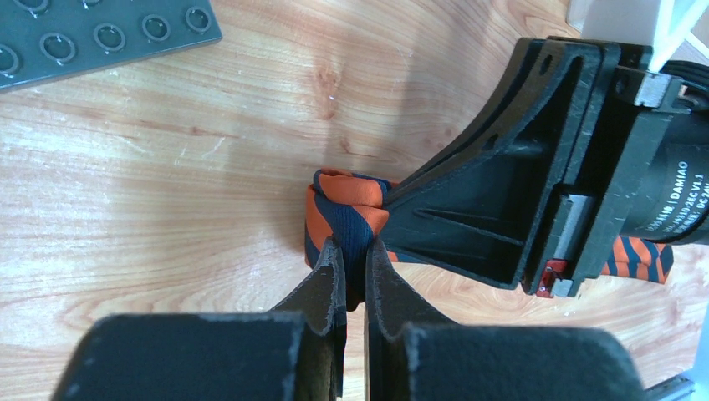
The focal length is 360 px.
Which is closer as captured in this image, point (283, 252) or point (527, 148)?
point (527, 148)

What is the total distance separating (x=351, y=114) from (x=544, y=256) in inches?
4.71

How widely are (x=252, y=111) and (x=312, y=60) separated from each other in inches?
1.61

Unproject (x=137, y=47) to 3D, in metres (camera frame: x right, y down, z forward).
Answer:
(-0.085, -0.060, 0.136)

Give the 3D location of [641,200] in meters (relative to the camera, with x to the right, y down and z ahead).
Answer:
(0.104, -0.001, 0.133)

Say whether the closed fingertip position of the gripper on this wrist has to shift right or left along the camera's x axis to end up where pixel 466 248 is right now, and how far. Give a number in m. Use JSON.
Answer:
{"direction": "right", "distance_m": 0.051}

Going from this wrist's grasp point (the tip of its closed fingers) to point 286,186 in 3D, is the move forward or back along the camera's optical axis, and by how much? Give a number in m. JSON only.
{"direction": "forward", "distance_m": 0.037}

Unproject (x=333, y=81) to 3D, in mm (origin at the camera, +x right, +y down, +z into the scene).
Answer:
(-15, -65, 191)

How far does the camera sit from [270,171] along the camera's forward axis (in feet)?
0.593

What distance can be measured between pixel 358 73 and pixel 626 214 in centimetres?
14.1

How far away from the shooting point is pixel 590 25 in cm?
15.6

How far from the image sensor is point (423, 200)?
16.5 cm

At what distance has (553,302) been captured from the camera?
0.345m

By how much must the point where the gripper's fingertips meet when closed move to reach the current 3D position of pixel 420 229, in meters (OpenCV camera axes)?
(0.029, -0.005, 0.022)

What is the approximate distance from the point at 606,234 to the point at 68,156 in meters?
0.206

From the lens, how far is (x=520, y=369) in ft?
0.104

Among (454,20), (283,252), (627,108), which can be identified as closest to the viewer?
(627,108)

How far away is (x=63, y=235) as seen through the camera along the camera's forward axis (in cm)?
14.1

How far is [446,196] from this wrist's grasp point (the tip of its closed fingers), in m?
0.047

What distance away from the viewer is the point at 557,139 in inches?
5.10

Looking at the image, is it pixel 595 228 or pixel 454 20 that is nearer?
pixel 595 228

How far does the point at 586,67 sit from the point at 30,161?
7.79 inches

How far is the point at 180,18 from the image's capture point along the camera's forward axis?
0.465 feet

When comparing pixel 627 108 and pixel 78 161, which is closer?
pixel 627 108

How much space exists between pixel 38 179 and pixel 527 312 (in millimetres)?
349

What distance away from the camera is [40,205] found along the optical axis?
136mm

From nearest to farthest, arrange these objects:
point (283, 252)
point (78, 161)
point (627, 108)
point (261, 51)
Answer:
point (627, 108)
point (78, 161)
point (261, 51)
point (283, 252)
